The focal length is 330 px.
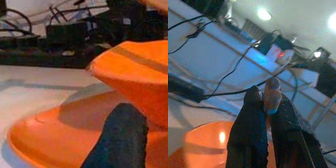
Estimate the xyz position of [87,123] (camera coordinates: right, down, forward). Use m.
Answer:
(0.003, 0.035, 0.295)

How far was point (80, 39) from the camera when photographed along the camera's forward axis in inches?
22.98

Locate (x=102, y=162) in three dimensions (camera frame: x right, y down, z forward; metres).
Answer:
(0.004, 0.017, 0.071)

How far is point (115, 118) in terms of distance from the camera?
0.093 m

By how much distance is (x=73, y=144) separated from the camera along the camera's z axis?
256 mm

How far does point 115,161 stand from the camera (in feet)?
0.233

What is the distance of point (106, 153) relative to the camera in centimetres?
7.3

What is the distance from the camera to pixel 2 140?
0.314 meters

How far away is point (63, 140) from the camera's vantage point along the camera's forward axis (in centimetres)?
26.4

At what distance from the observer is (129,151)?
0.253ft

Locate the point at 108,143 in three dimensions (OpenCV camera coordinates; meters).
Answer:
(0.006, 0.014, 0.079)

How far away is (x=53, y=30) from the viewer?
0.572 m
